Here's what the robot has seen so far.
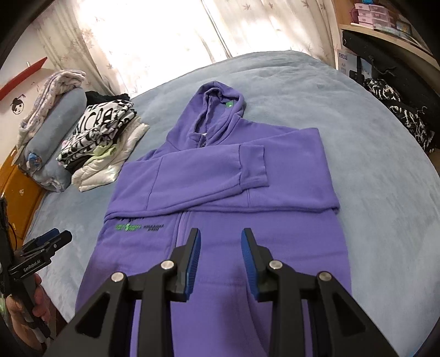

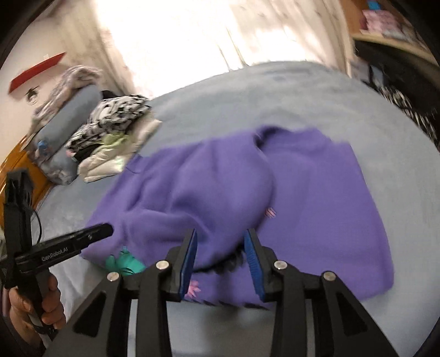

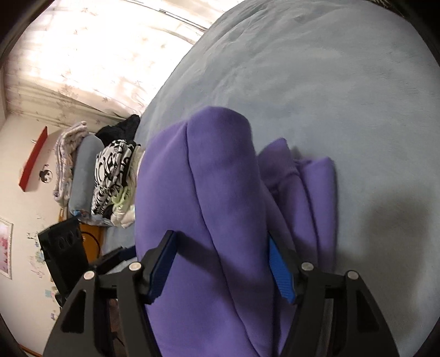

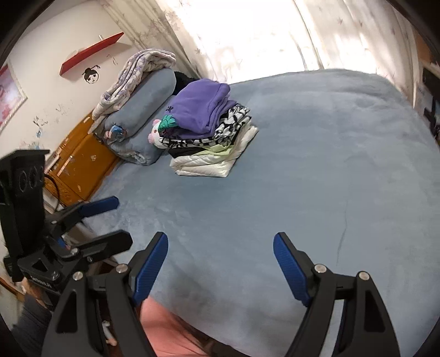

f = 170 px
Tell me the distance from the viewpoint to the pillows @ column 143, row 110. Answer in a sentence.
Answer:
The picture puts the pillows @ column 143, row 110 at a depth of 0.832 m.
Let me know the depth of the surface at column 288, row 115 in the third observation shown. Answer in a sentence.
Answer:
The surface at column 288, row 115 in the third observation shown is at a depth of 0.191 m.
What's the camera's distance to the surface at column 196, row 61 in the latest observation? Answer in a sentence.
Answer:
Looking through the camera, the surface at column 196, row 61 in the latest observation is about 1.143 m away.
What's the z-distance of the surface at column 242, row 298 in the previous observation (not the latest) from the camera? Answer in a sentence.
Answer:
The surface at column 242, row 298 in the previous observation (not the latest) sits 0.100 m from the camera.
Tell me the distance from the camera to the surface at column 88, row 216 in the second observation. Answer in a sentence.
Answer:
The depth of the surface at column 88, row 216 in the second observation is 0.356 m.
